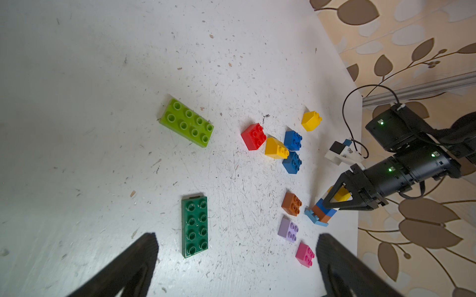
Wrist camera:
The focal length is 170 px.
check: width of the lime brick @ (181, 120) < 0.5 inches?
No.
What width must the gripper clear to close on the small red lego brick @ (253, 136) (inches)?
Just about 1.4 inches.
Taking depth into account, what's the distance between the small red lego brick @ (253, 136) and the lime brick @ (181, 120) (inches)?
About 4.5 inches.
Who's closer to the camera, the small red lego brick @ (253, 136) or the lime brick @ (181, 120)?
The lime brick.
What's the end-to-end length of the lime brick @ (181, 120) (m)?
Looks like 0.062 metres.
